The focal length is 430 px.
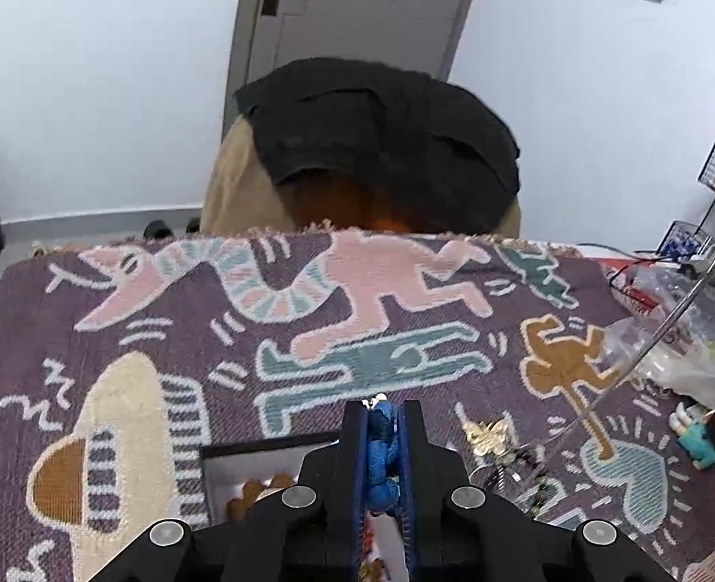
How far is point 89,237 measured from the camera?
1533mm

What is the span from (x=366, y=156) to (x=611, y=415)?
47.5cm

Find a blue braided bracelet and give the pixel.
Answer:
(381, 456)

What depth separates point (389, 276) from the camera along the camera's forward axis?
0.463m

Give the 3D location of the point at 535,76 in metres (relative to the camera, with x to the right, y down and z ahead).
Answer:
(0.567, -0.701, 1.181)

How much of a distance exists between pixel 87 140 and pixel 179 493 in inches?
61.75

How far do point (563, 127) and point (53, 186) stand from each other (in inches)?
72.62

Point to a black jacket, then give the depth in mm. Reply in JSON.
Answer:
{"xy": [383, 146], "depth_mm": 636}

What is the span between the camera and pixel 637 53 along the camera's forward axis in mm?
808

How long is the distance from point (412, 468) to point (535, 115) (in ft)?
4.552

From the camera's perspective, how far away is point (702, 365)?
34.6 centimetres

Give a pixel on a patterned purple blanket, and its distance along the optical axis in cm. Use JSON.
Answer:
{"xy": [154, 348], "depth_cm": 33.1}

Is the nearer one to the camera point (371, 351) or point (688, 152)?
point (371, 351)

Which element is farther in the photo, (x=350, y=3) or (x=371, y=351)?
(x=350, y=3)

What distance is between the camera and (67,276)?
0.350m

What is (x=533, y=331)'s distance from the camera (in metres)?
0.448

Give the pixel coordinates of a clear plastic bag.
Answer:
(696, 348)

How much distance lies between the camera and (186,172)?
1.573m

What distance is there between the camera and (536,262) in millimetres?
544

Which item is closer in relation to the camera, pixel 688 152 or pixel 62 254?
pixel 62 254

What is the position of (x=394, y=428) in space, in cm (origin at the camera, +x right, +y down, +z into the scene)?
(1.0, 3.8, 11.3)
